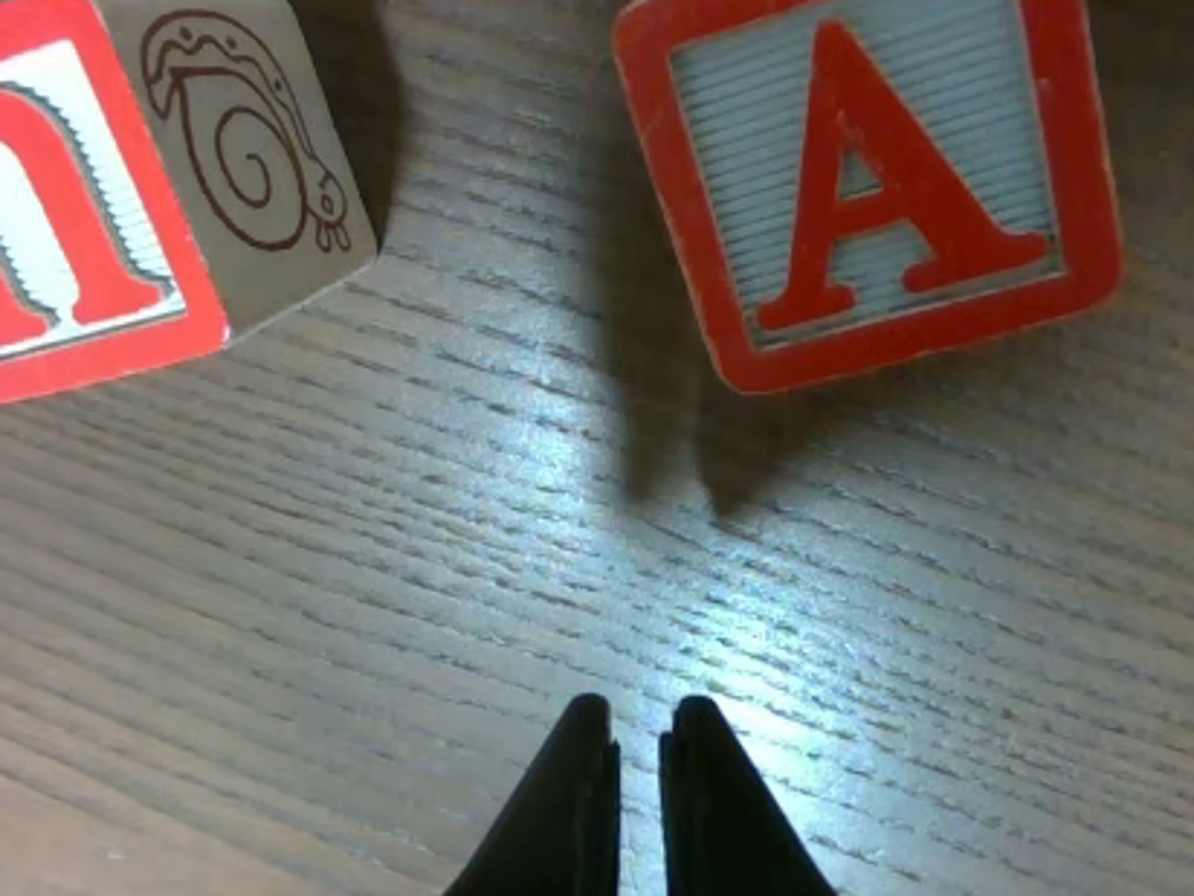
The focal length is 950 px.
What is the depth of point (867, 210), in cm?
6.6
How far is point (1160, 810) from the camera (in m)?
0.12
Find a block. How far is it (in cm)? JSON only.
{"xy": [862, 71], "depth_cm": 6.3}
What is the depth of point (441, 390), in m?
0.11
